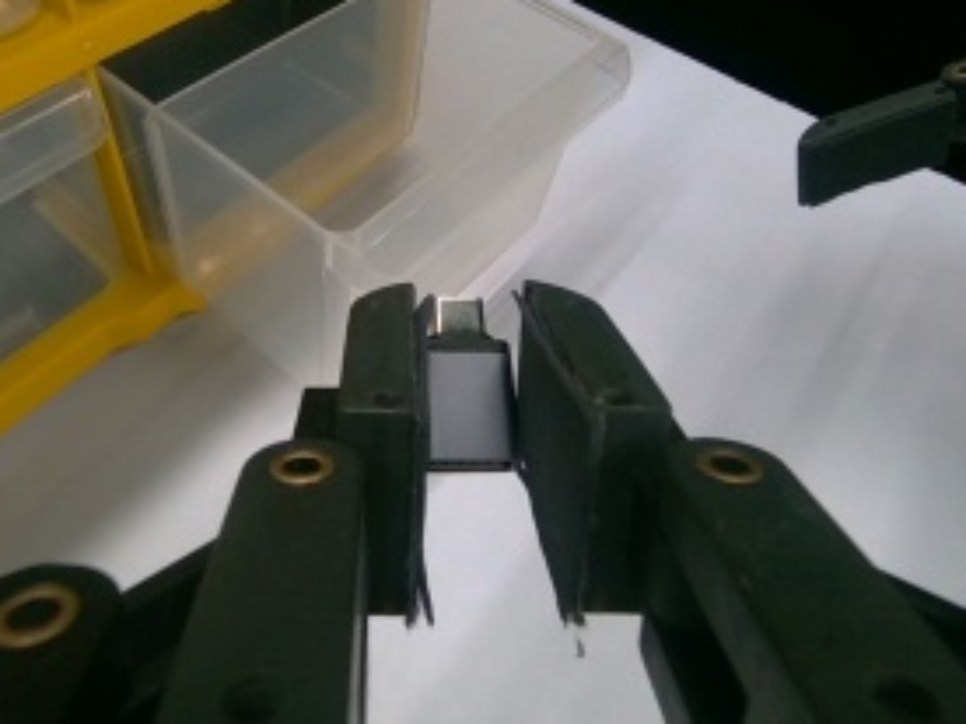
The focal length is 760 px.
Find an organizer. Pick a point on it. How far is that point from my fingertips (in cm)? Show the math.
Where the fingertips would meet: at (454, 354), depth ≈ 11.4 cm
Organizer: at (348, 159), depth ≈ 28.5 cm
Ahead = object depth - fingertip depth = 28.5 - 11.4 = 17.1 cm
Right of the fingertips ≈ -2.5 cm
Down from the fingertips ≈ -6.2 cm
Total distance = √(ahead² + right² + down²) = √(17.1² + (-2.5)² + (-6.2)²) = 18.4 cm
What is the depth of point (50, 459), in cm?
23.8
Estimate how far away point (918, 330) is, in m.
0.294
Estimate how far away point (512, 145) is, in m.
0.194
